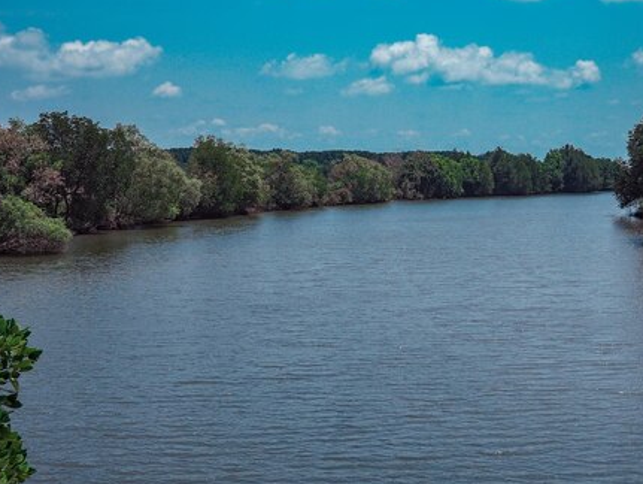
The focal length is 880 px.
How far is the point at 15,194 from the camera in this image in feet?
194

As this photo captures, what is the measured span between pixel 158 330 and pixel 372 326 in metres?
6.10

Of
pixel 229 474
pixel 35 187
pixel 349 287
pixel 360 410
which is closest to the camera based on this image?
pixel 229 474

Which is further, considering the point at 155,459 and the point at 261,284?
the point at 261,284

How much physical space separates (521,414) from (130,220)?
63.3 m

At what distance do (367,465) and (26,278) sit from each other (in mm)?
29904

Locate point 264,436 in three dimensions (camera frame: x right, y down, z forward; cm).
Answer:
(-93, 323, 1471)

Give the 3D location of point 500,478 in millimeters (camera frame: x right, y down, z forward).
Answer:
(2513, 3318, 12256)

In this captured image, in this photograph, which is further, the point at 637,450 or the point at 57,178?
the point at 57,178

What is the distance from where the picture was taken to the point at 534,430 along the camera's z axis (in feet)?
47.4

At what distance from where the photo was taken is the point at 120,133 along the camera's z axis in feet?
235

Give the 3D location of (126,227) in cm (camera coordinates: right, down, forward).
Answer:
(-1666, -123, 7592)

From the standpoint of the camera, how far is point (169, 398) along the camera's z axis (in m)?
17.6

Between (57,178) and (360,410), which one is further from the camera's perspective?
(57,178)

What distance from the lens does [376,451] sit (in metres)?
13.7

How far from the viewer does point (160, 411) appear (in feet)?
54.4

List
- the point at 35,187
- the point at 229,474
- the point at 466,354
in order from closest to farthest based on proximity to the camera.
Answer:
1. the point at 229,474
2. the point at 466,354
3. the point at 35,187

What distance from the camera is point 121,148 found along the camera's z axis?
70433 mm

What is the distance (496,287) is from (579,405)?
1727 cm

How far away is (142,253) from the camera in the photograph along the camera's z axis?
5216cm

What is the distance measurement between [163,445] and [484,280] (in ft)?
75.6

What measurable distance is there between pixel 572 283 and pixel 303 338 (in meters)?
14.9

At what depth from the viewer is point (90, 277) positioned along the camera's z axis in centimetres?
3980
